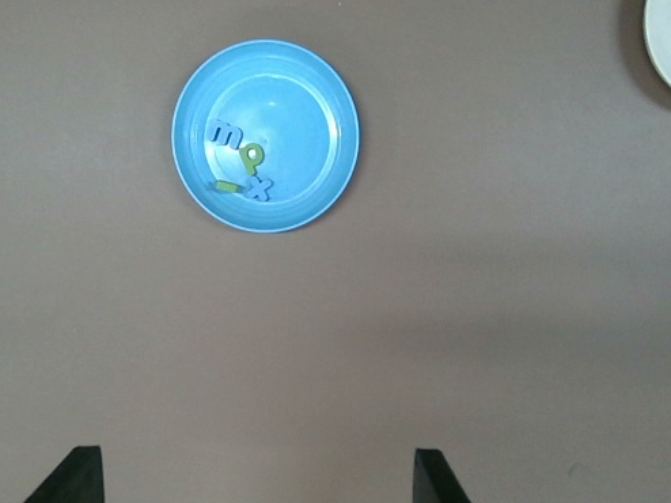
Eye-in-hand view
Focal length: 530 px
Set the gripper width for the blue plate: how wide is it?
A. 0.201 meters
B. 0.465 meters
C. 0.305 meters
A
